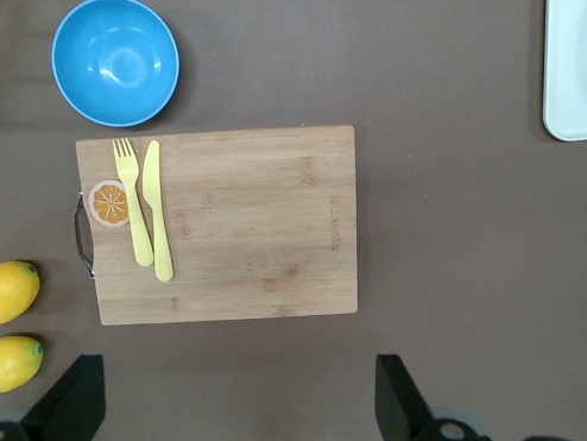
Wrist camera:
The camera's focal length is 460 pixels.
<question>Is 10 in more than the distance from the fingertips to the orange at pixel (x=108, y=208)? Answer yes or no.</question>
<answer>no</answer>
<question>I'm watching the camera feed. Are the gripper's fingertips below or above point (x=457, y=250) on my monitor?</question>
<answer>below</answer>
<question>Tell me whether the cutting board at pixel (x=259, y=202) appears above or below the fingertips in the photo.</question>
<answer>above</answer>
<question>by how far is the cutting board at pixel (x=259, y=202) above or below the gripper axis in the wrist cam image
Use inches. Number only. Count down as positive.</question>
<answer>-0.5</answer>
